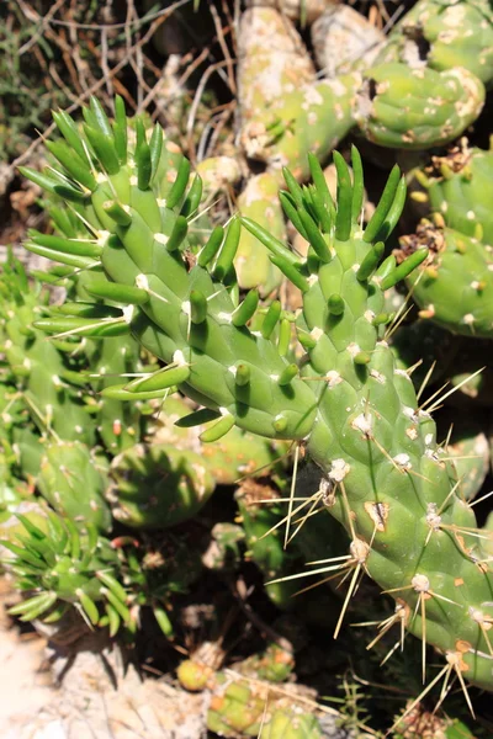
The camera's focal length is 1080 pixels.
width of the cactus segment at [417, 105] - 6 cm
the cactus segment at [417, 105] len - 10 cm
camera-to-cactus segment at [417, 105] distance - 79 cm
